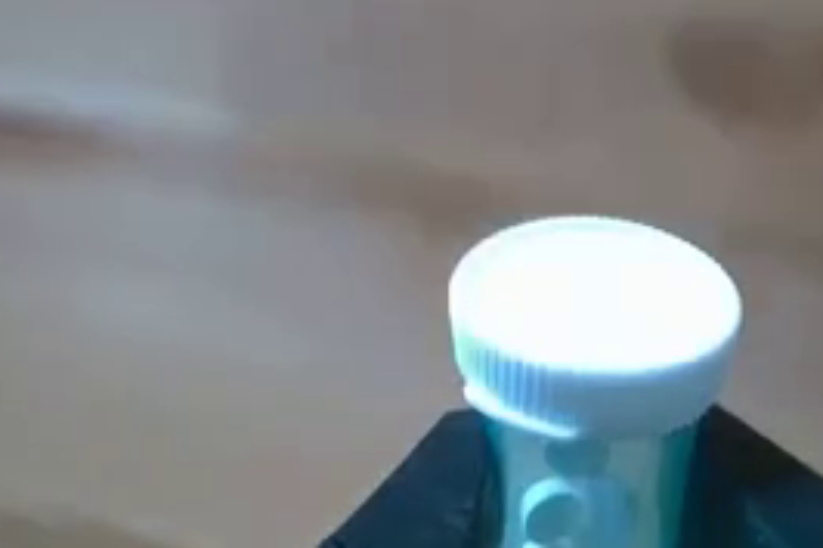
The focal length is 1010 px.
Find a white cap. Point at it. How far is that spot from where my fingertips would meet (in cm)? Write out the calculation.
Where the fingertips would meet: at (591, 450), depth ~ 10.9 cm
White cap: at (592, 304), depth ~ 10.0 cm
Forward = object depth - fingertip depth = 10.0 - 10.9 = -0.9 cm
Right of the fingertips ~ -0.1 cm
Down from the fingertips ~ -1.6 cm
Total distance = sqrt(forward**2 + right**2 + down**2) = sqrt((-0.9)**2 + (-0.1)**2 + (-1.6)**2) = 1.8 cm
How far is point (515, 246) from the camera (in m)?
0.110
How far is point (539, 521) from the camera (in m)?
0.101
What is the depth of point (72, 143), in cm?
23.0
